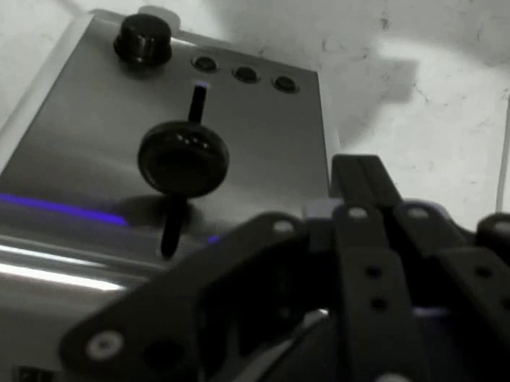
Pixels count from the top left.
the round black knob located at (143, 40) - width: 27 mm
the round black knob located at (143, 40) camera distance: 262 mm
